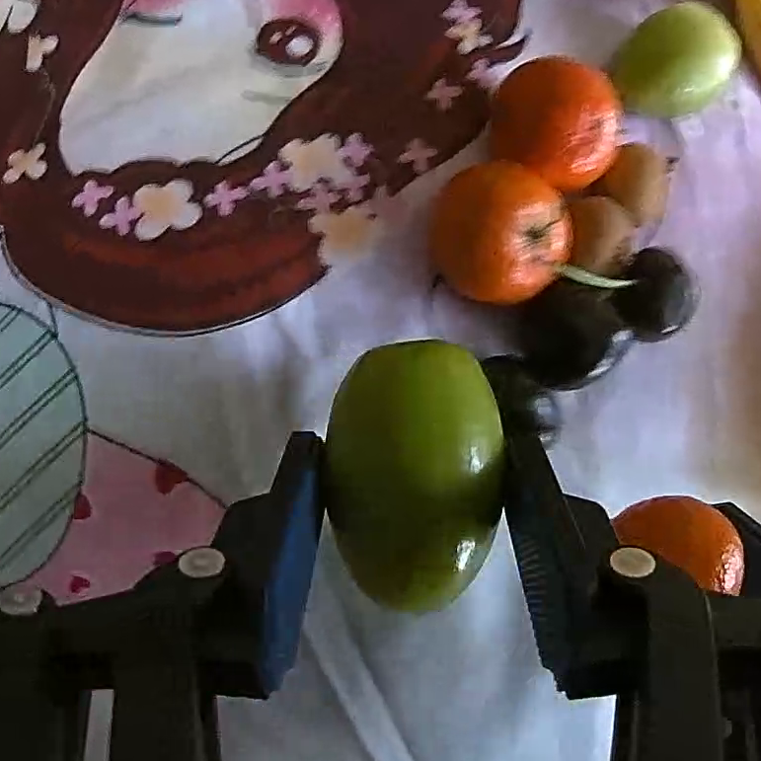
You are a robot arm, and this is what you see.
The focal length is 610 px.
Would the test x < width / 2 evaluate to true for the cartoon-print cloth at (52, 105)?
Yes.
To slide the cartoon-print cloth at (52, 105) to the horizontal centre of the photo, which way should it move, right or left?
Right.
